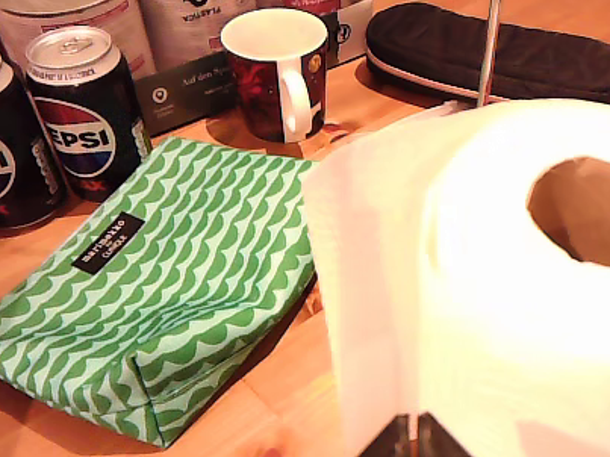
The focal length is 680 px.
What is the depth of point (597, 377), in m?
0.155
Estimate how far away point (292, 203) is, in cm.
44.2
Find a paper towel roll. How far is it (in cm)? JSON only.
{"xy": [550, 274], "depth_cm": 16.2}
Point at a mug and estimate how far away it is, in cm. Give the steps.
Pixel: (274, 44)
Opposite edges: (274, 9), (274, 141)
Size in pixels = 141 - 9 = 132 px
Physical size ~ 10.5 cm
Distance = focal length * physical size / size in pixels = 680 * 10.5 / 132 = 54.1 cm
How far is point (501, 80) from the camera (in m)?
0.572
